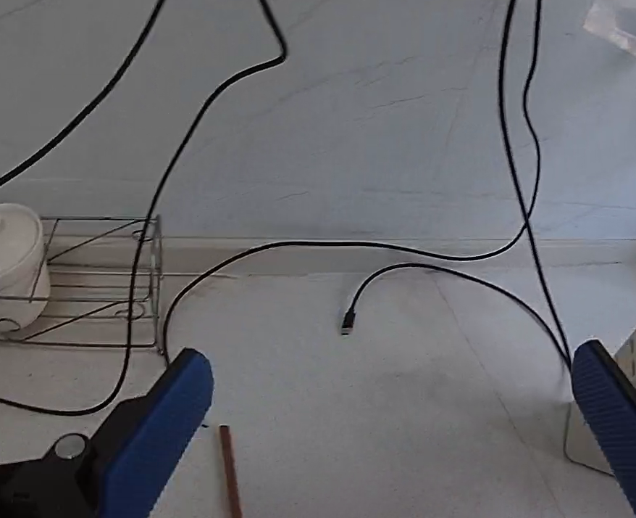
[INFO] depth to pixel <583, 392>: 3.6 in
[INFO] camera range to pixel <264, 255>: 17.5 in
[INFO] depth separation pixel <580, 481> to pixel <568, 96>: 3.2 in
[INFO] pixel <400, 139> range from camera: 15.6 in
